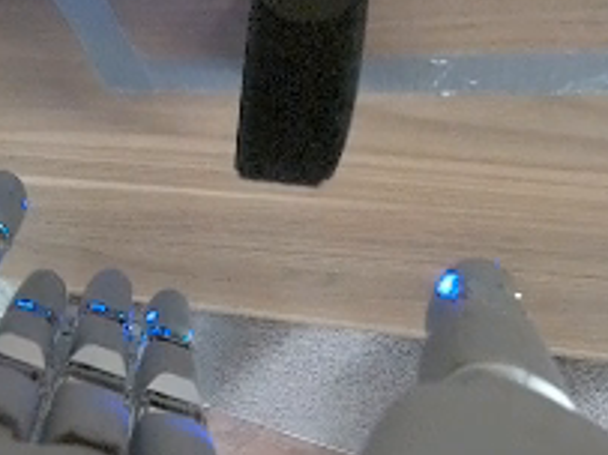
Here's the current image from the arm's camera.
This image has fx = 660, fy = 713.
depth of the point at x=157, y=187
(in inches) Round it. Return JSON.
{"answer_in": 13}
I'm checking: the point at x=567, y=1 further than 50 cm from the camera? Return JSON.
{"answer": false}
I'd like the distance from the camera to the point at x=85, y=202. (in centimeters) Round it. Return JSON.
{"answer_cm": 35}
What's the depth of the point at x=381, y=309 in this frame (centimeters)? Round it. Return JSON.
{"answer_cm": 41}
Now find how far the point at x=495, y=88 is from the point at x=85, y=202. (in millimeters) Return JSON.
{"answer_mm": 220}
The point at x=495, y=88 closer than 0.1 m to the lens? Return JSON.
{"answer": false}
